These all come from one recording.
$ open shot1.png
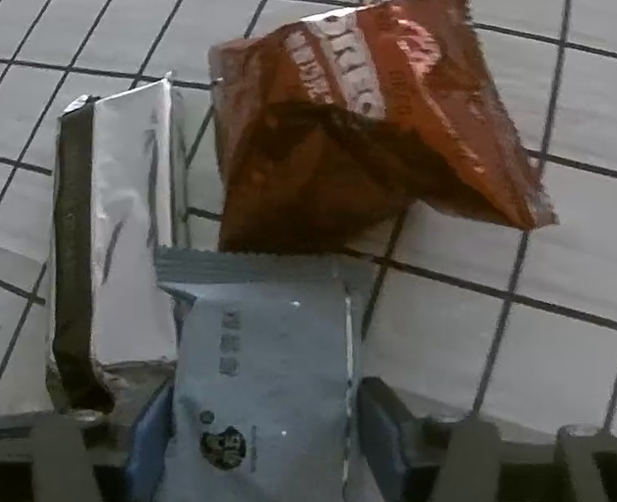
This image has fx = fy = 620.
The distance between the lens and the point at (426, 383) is 174 millimetres.
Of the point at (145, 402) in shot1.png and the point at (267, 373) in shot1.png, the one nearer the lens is the point at (145, 402) in shot1.png.
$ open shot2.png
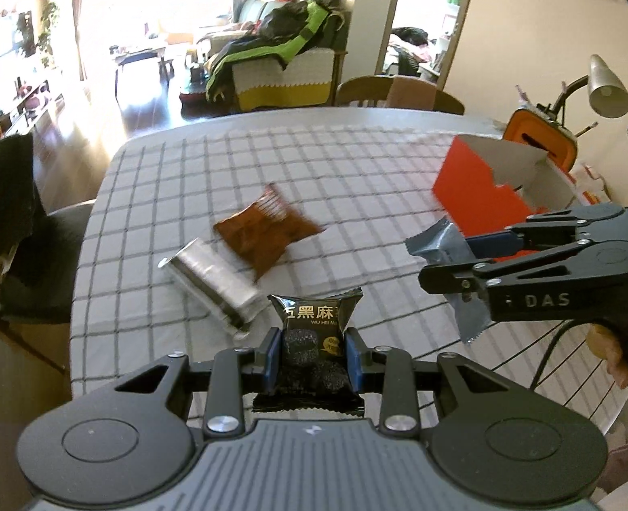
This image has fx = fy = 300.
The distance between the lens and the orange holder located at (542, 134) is 512 millimetres.
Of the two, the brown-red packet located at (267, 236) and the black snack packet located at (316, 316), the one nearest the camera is the black snack packet.
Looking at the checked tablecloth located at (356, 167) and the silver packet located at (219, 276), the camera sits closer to the silver packet.
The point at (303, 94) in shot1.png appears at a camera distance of 150 millimetres.
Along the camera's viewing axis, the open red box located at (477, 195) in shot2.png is 364 millimetres out.
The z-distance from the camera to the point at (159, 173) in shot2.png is 417 millimetres.
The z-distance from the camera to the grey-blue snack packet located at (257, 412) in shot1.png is 135 millimetres.
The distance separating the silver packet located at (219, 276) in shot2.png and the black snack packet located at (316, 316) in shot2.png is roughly 170 millimetres.
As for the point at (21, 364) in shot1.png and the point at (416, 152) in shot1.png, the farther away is the point at (21, 364) in shot1.png.
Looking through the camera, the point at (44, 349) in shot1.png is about 205 millimetres away.
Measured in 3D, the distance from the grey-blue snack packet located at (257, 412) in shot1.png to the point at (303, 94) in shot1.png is 77 millimetres.
